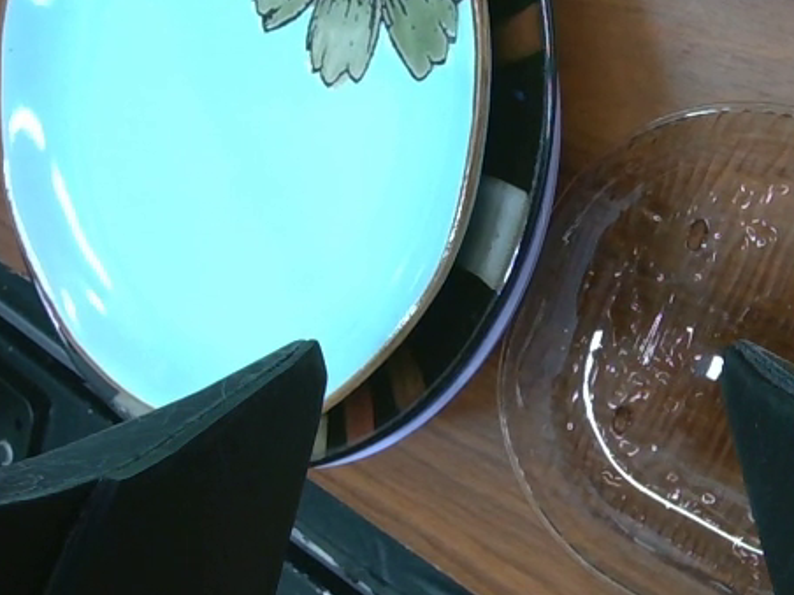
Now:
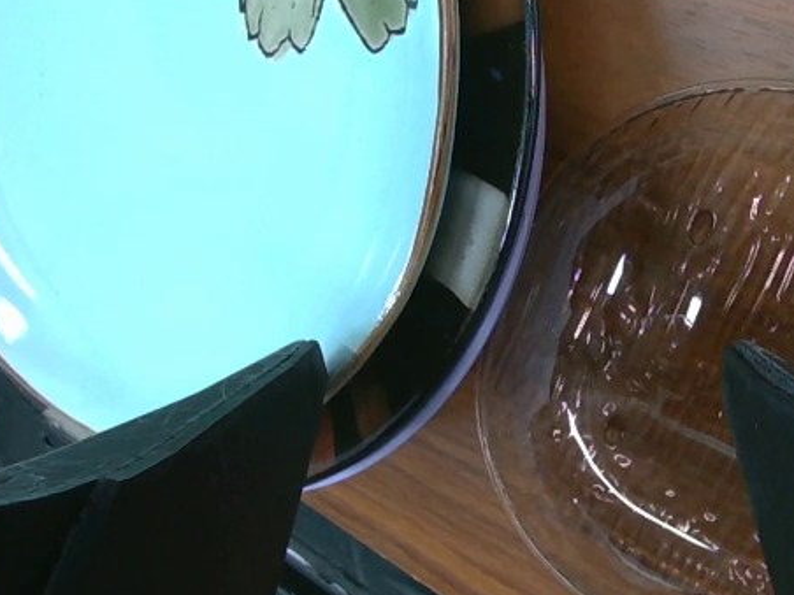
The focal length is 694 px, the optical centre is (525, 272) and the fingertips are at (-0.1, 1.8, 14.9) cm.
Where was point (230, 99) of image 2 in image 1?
[294, 122]
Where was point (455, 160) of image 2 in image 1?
[485, 166]
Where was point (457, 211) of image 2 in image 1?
[485, 209]
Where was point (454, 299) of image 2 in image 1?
[481, 284]
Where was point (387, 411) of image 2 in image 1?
[421, 387]
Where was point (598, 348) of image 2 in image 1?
[606, 345]
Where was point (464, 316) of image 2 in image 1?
[489, 300]
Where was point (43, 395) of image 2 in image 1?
[115, 381]
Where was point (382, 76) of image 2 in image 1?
[424, 100]
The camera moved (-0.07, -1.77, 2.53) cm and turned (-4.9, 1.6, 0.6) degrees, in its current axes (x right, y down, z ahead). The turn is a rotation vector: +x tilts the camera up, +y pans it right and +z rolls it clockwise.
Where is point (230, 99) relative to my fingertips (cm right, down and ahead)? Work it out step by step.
Same point in image 1: (294, 122)
Lens distortion: small
With the camera's turn undone = (294, 122) rotated by (4.9, -1.6, -0.6) degrees = (265, 59)
Disparity in y = 59 - 99 = -40 px
Pixels from centre = 59 - 272 = -213 px
Depth = (focal length * move down - pixels from centre * move ahead) / disparity = (694 * (-1.77) - (-213) * 2.53) / (-40) = (-1228.38 - (-538.89)) / (-40) = -689.49 / (-40) = 17.2 cm
Right of the camera = (x - centre x) * depth / focal length = (230 - 525) * 17.2 / 694 = -7.3 cm
Down from the camera = (y - centre y) * depth / focal length = (99 - 272) * 17.2 / 694 = -4.3 cm
Offset = (right, down, depth) - fingertips = (-7.3, -4.3, 17.2) - (-0.1, 1.8, 14.9) = (-7.2, -6.1, 2.3) cm
Between the fingers? no
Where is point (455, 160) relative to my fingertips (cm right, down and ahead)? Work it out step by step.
Same point in image 1: (485, 166)
Lens distortion: small
With the camera's turn undone = (485, 166) rotated by (4.9, -1.6, -0.6) degrees = (463, 105)
Disparity in y = 105 - 160 = -55 px
Pixels from centre = 105 - 272 = -167 px
Depth = (focal length * move down - pixels from centre * move ahead) / disparity = (694 * (-1.77) - (-167) * 2.53) / (-55) = (-1228.38 - (-422.51)) / (-55) = -805.87 / (-55) = 14.7 cm
Right of the camera = (x - centre x) * depth / focal length = (455 - 525) * 14.7 / 694 = -1.5 cm
Down from the camera = (y - centre y) * depth / focal length = (160 - 272) * 14.7 / 694 = -2.4 cm
Offset = (right, down, depth) - fingertips = (-1.5, -2.4, 14.7) - (-0.1, 1.8, 14.9) = (-1.4, -4.2, -0.2) cm
Between the fingers? no
